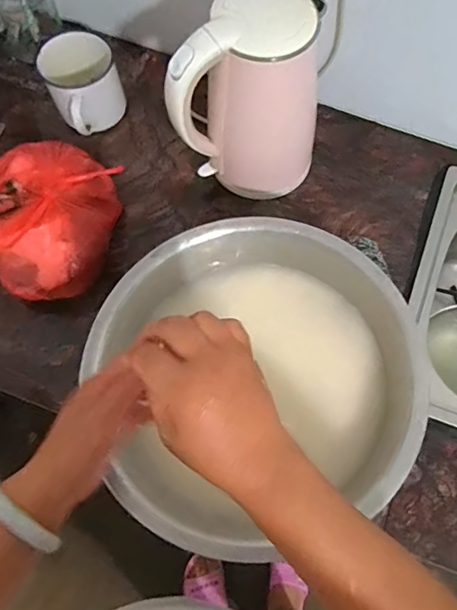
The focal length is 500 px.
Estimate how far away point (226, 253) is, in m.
0.52
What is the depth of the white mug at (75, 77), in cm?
71.5
